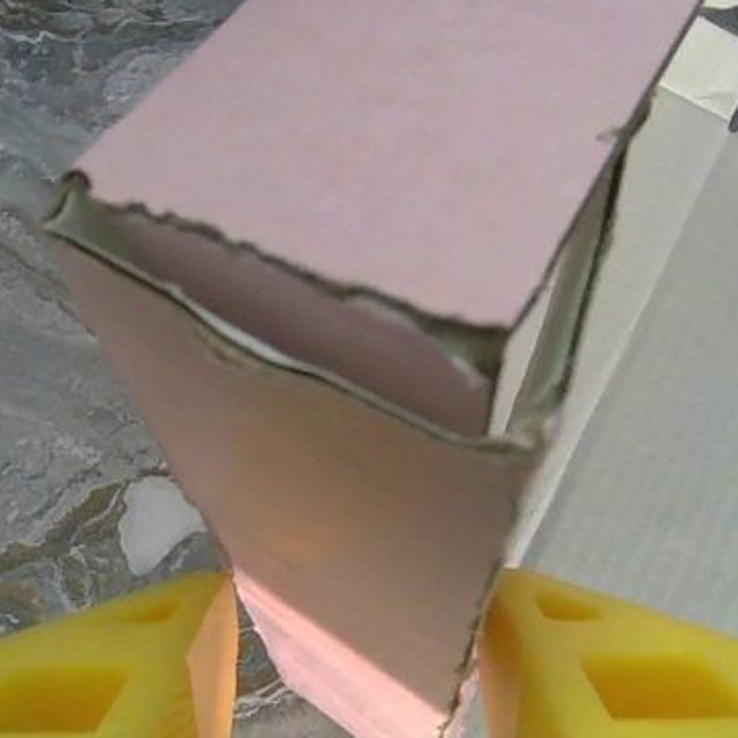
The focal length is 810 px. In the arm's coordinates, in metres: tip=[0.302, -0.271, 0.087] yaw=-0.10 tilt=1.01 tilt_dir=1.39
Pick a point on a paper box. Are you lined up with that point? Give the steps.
Paper box: at (338, 237)
Where the gripper would land if lowered straight down: (352, 615)
Offset right in the picture ~ -0.009 m
Offset up in the picture ~ 0.009 m
Picture right, in the arm's axes = (cos(yaw), sin(yaw)) = (cos(-0.10), sin(-0.10)) = (0.995, -0.100)
Picture up, in the arm's axes = (-sin(yaw), cos(yaw)) = (0.100, 0.995)
Move = offset right * picture right + offset up * picture up = -0.009 * (0.995, -0.100) + 0.009 * (0.100, 0.995) = (-0.008, 0.010) m
New position = tip + move = (0.302, -0.271) + (-0.008, 0.010) = (0.294, -0.261) m
Distance to move = sqrt((-0.008)**2 + 0.010**2) = 0.013 m
Lined up (within 0.02 m)? 0.013 < 0.02, so yes
